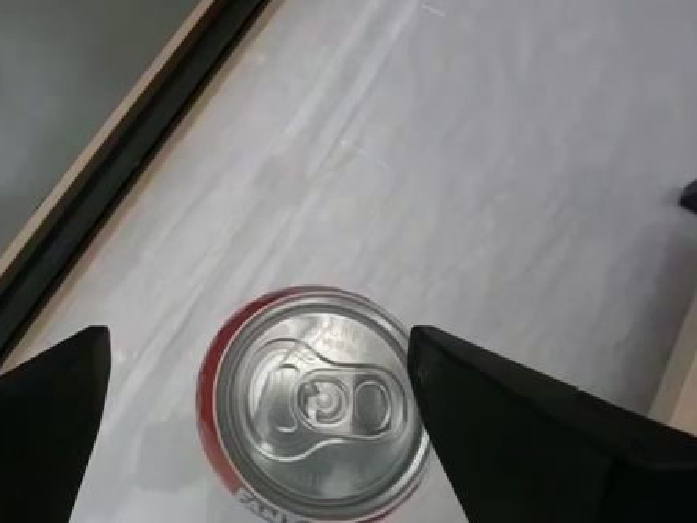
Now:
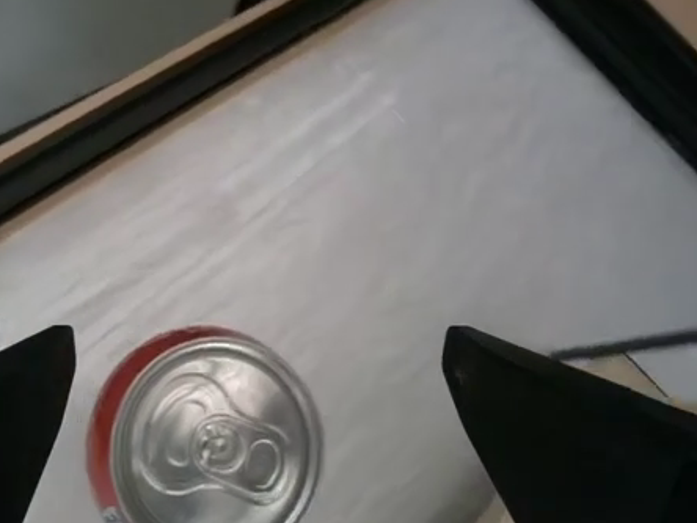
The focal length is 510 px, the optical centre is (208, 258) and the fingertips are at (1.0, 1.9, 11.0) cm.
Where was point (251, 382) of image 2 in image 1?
[335, 329]
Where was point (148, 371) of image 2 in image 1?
[229, 351]
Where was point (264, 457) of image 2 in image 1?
[373, 398]
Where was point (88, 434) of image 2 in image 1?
[198, 425]
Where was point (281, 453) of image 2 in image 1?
[388, 389]
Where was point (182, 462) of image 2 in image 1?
[292, 427]
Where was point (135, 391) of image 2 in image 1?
[224, 373]
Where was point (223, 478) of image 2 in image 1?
[337, 430]
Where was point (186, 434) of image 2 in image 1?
[286, 399]
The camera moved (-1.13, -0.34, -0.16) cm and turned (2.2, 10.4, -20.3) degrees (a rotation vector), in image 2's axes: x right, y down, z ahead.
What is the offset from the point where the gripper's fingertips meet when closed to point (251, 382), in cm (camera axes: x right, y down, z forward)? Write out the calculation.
Same point in image 1: (335, 329)
Lens distortion: small
Without the rotation = (335, 329) rotated by (-2.2, -10.4, 20.3) degrees = (207, 370)
Disparity in x = 207 - 251 = -44 px
Pixels from centre = 207 - 208 = -1 px
Depth = (focal length · move right - pixels from centre · move ahead) / disparity = (510 · (-1.13) - (-1) · (-0.16)) / (-44) = (-576.3 - 0.16) / (-44) = -576.46 / (-44) = 13.1 cm
Right of the camera = (x - centre x) · depth / focal length = (251 - 208) · 13.1 / 510 = 1.1 cm
Down from the camera = (y - centre y) · depth / focal length = (382 - 258) · 13.1 / 510 = 3.2 cm
From the fingertips = (right, down, depth) - fingertips = (1.1, 3.2, 13.1) - (1.0, 1.9, 11.0) = (0.1, 1.3, 2.1) cm
Between the fingers? no
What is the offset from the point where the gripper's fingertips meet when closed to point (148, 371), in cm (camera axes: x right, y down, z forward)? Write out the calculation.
Same point in image 1: (229, 351)
Lens distortion: small
Without the rotation = (229, 351) rotated by (-2.2, -10.4, 20.3) degrees = (100, 358)
Disparity in x = 100 - 148 = -48 px
Pixels from centre = 100 - 208 = -108 px
Depth = (focal length · move right - pixels from centre · move ahead) / disparity = (510 · (-1.13) - (-108) · (-0.16)) / (-48) = (-576.3 - 17.28) / (-48) = -593.58 / (-48) = 12.4 cm
Right of the camera = (x - centre x) · depth / focal length = (148 - 208) · 12.4 / 510 = -1.5 cm
Down from the camera = (y - centre y) · depth / focal length = (371 - 258) · 12.4 / 510 = 2.7 cm
From the fingertips = (right, down, depth) - fingertips = (-1.5, 2.7, 12.4) - (1.0, 1.9, 11.0) = (-2.5, 0.8, 1.4) cm
Between the fingers? maybe
